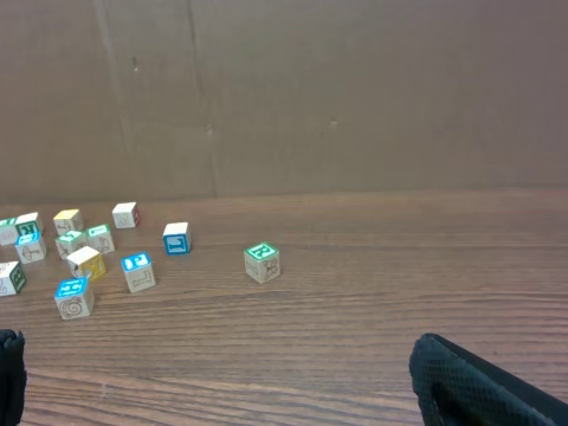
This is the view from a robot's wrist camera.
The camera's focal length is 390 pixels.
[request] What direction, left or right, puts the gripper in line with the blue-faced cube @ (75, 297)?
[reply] left
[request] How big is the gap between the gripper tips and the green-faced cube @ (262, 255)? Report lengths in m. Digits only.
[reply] 0.324
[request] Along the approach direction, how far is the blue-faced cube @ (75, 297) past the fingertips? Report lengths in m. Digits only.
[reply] 0.247
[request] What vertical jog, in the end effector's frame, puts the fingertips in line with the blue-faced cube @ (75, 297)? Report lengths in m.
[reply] 0.172 down
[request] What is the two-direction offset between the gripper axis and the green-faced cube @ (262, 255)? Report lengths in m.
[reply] 0.034 right; 0.145 down
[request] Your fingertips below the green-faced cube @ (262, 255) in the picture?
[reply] yes
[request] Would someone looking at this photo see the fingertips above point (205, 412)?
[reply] yes
